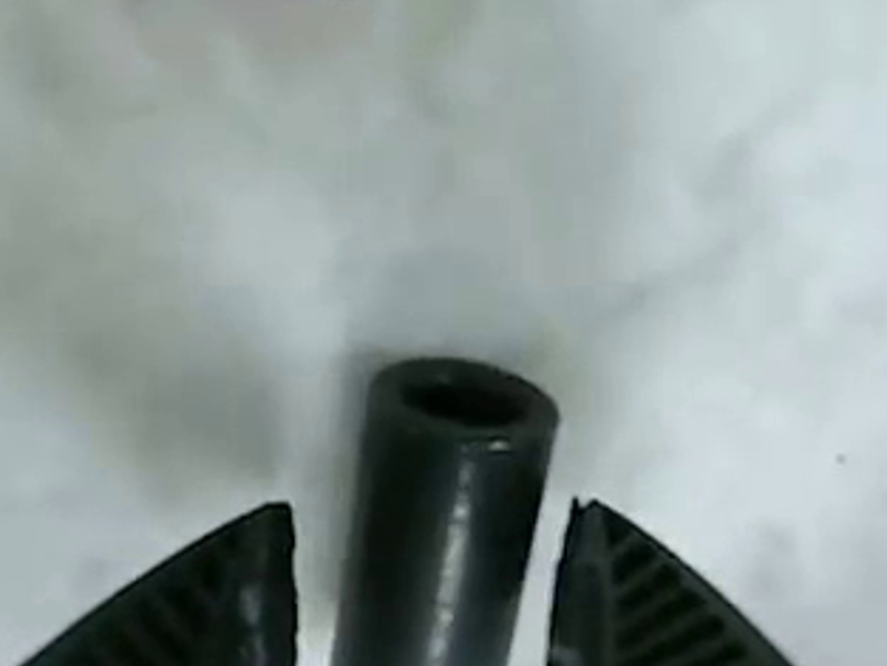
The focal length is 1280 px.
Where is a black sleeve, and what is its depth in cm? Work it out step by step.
Location: (440, 551)
Opposite edges: (350, 535), (526, 569)
Apparent size = sqrt((526 - 350)^2 + (569 - 535)^2) = 179 px
Actual size ≈ 1.7 cm
Distance = focal length * actual size / apparent size = 1280 * 1.7 / 179 = 12.2 cm
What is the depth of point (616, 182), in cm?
12.1
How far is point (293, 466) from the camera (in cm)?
13.2
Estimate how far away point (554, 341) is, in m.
0.127
